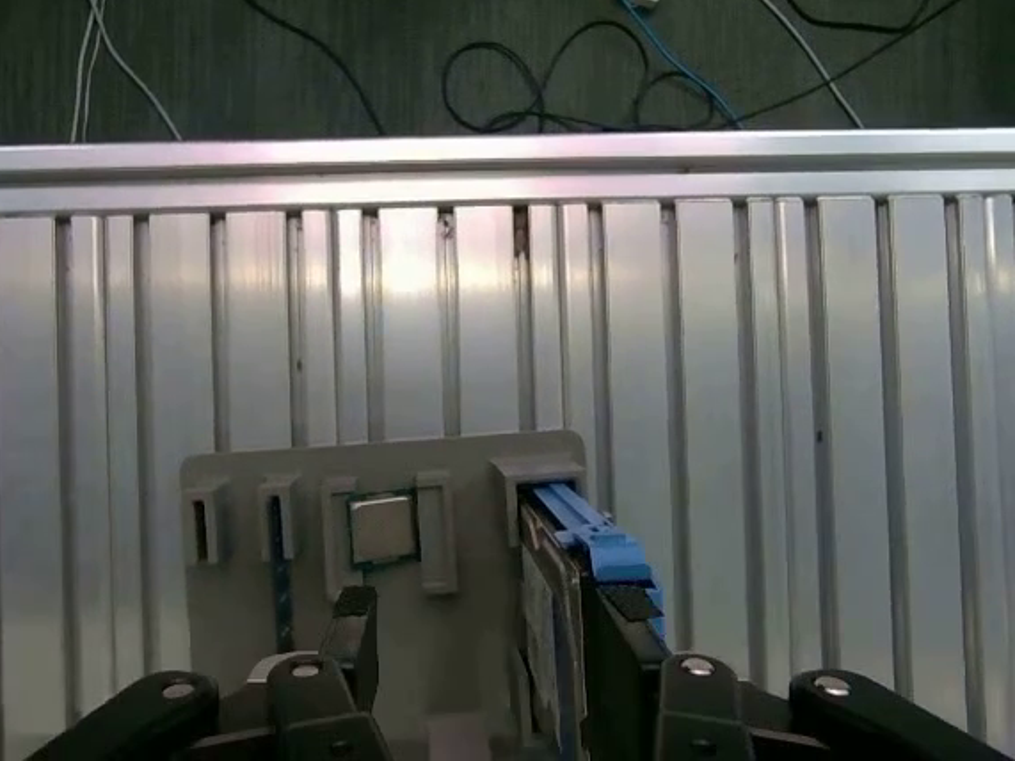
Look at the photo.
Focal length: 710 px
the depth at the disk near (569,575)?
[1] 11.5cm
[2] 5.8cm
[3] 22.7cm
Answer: 3
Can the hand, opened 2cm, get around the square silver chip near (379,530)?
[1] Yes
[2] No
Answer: 2
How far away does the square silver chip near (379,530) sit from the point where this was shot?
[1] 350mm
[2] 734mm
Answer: 1
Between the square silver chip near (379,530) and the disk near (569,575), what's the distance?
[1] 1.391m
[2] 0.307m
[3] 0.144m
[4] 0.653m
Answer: 3
